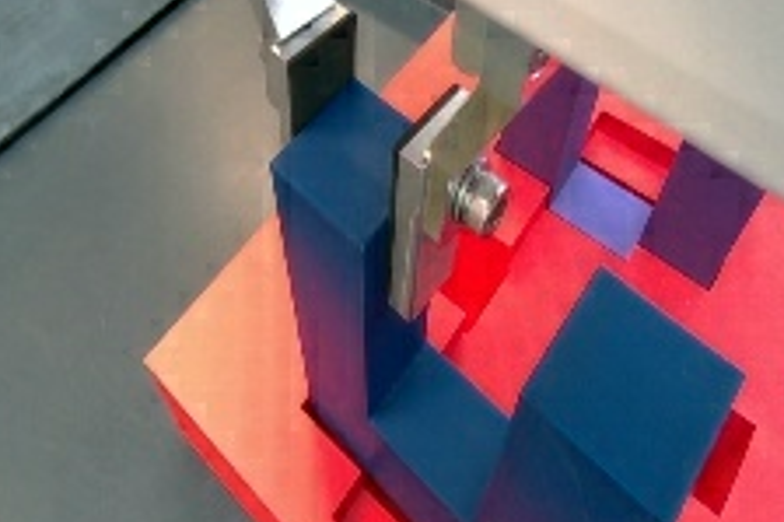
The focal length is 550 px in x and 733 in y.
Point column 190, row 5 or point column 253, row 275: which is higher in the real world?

point column 253, row 275

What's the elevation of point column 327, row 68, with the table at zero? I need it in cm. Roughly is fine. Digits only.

15

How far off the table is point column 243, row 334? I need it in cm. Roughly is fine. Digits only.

5

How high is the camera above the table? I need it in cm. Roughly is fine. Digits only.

24

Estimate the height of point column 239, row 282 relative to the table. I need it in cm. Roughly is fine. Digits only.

5

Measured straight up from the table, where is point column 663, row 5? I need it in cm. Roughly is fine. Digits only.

21

